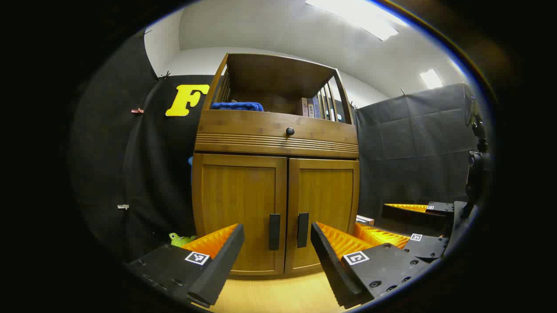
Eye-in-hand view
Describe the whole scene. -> A brown wooden cabinet with an open shelf, a drawer and two doors stands in a space lined with black curtains, and a yellow letter F hangs on the left. A blue cloth and some upright books sit on the shelf. Black gripper fingers with orange ridged insides reach in from the bottom of the view.
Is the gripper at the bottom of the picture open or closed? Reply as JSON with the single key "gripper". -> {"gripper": "open"}
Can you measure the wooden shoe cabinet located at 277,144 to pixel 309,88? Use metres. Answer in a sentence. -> The Euclidean distance from the wooden shoe cabinet located at 277,144 to pixel 309,88 measures 0.645 metres.
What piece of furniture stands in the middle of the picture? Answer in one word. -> Cabinet
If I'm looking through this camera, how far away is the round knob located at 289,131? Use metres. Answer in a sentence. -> The depth at the round knob located at 289,131 is 0.435 metres.
